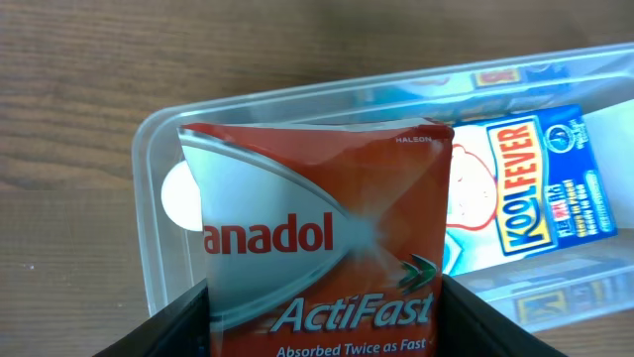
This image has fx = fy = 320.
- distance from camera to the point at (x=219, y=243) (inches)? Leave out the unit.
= 2.9
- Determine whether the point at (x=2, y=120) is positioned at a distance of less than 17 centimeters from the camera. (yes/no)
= no
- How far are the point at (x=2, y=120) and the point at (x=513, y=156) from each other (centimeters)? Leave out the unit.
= 37.1
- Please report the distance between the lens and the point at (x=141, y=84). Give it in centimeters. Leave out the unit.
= 24.4
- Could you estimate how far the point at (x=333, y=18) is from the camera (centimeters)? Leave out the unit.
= 26.6
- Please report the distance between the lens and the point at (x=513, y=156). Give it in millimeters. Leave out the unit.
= 230
